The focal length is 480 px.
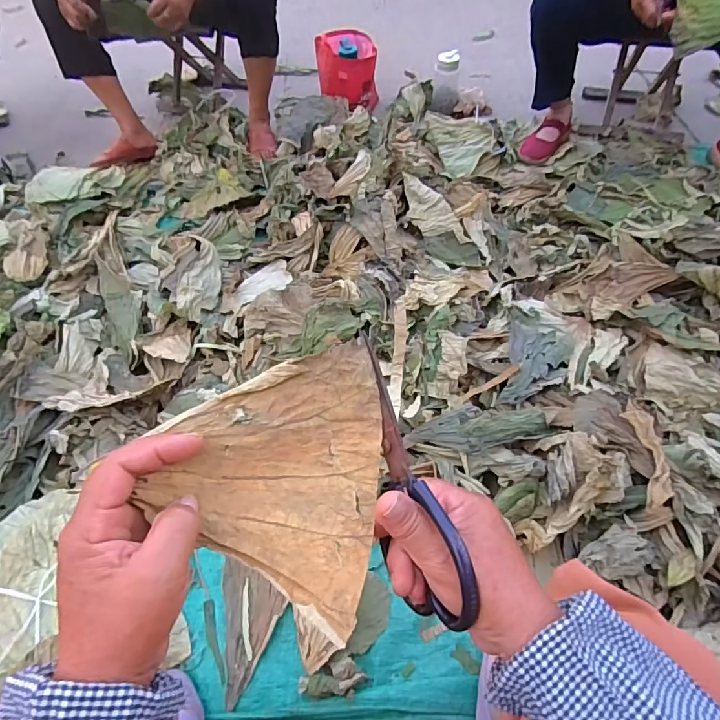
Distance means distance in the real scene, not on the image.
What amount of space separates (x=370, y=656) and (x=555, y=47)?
58.65 inches

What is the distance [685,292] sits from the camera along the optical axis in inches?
44.28

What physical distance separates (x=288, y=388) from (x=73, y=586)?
16.2 cm

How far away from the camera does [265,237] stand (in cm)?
129.4

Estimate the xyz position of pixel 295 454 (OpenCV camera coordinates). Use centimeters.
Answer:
(-4.4, 6.4, 32.9)

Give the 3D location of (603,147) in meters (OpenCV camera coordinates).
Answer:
(0.787, -0.687, 1.554)

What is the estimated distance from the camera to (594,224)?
1244mm

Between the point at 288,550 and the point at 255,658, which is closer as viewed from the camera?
the point at 288,550

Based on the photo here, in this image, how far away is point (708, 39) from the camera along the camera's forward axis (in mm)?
1015

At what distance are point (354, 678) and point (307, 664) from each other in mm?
77

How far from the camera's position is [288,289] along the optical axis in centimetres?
102.3

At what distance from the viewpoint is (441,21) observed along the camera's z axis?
232.0 centimetres

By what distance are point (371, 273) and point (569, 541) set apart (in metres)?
0.622

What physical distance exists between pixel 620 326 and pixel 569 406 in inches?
10.58

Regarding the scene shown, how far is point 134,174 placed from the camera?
5.042 ft

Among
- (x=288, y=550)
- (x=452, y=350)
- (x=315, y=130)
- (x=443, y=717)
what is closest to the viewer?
(x=288, y=550)

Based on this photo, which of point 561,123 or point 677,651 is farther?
point 561,123

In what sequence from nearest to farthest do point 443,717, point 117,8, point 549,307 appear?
point 443,717 < point 549,307 < point 117,8

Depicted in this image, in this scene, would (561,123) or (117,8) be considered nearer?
(117,8)

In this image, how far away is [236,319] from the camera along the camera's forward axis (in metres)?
1.085

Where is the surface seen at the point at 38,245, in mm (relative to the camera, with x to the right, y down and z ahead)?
(-849, -303, 1272)

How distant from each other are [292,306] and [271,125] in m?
0.988

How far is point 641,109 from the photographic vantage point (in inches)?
66.92
